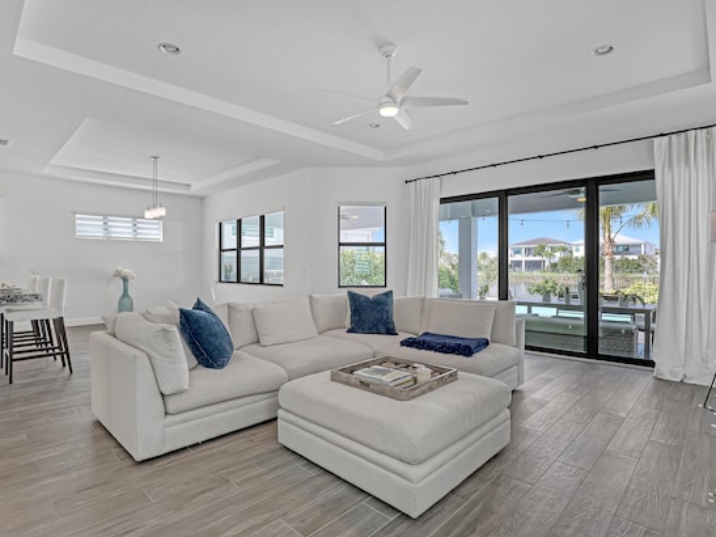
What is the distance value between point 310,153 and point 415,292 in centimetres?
255

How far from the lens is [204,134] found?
481cm

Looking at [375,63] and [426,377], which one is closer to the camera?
[426,377]

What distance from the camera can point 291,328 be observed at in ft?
13.5

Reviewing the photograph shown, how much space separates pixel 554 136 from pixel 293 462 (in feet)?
15.2

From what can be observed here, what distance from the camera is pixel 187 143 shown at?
574 centimetres

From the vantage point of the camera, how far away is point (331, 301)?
480 centimetres

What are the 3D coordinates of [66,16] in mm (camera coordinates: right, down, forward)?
(-1974, -1704, 2721)

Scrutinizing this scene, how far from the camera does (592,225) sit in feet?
17.2

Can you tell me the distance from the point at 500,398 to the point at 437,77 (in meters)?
2.80

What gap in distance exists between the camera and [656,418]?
3415 millimetres

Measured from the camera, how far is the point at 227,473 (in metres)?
2.44

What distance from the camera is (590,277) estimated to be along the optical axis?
526 centimetres

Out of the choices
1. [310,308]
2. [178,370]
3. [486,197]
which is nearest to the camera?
[178,370]

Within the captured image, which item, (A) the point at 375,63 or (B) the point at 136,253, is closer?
(A) the point at 375,63

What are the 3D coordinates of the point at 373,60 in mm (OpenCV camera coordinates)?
(125, -1721, 3484)

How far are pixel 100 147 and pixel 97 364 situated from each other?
424 cm

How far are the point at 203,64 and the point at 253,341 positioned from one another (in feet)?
8.10

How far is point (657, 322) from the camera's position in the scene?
15.4 feet

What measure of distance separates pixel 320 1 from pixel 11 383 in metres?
4.43

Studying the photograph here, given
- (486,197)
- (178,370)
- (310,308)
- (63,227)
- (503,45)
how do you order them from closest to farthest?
1. (178,370)
2. (503,45)
3. (310,308)
4. (486,197)
5. (63,227)

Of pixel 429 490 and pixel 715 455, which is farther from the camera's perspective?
pixel 715 455

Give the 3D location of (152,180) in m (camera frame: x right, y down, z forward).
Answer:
(-4.05, -1.74, 8.06)
